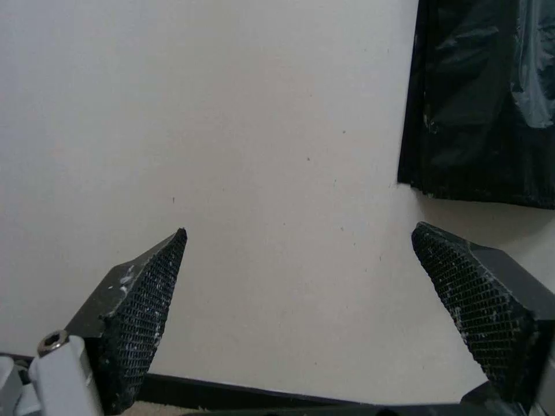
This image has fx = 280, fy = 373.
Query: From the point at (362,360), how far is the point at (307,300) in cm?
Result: Roughly 14.8cm.
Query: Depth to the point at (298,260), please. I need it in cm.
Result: Roughly 56.0cm.
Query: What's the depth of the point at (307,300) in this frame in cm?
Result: Roughly 57.1cm.
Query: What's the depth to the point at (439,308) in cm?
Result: Roughly 54.6cm.
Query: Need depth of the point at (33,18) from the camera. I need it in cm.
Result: Roughly 52.7cm.
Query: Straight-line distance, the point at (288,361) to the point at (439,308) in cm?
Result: Roughly 31.3cm.
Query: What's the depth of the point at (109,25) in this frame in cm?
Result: Roughly 51.6cm.
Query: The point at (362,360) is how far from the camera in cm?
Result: Roughly 57.9cm.
